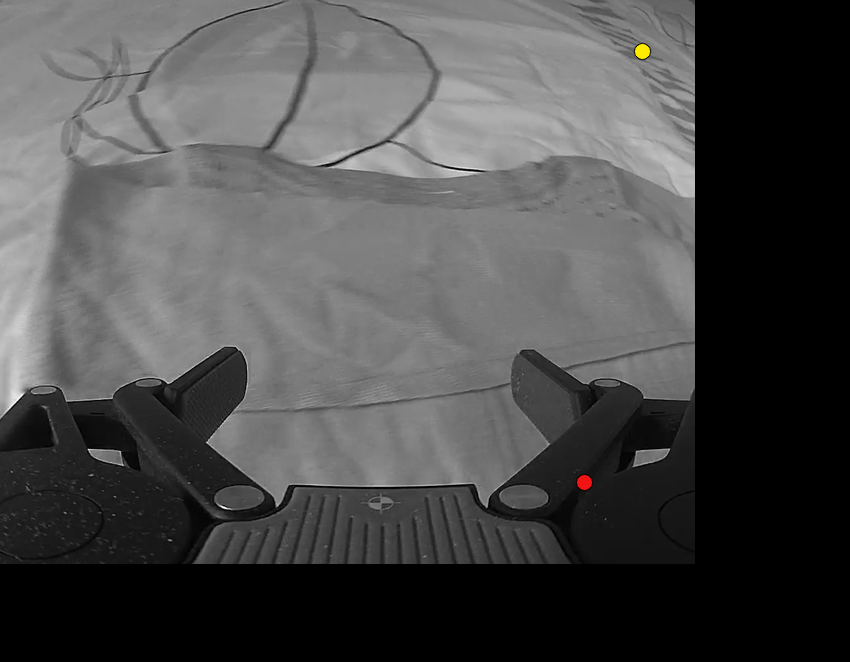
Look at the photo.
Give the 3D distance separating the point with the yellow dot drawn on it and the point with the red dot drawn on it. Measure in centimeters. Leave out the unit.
63.7
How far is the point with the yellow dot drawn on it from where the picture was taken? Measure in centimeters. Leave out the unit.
48.7
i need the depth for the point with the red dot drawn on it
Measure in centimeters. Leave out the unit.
6.5
